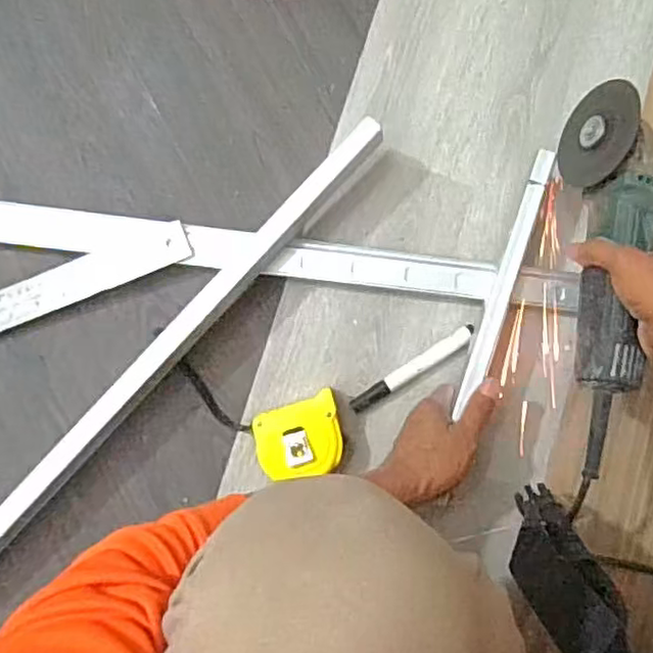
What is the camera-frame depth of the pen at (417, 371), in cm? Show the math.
Opposite edges: (352, 410), (474, 329)
Physical size across the line of sight ≈ 14.5 cm
Size in the image = √((474 - 352)² + (410 - 329)²) = 146 px
Focal length ≈ 660 px
Depth = focal length × physical size / size in the image = 660 × 14.5 / 146 = 65.5 cm
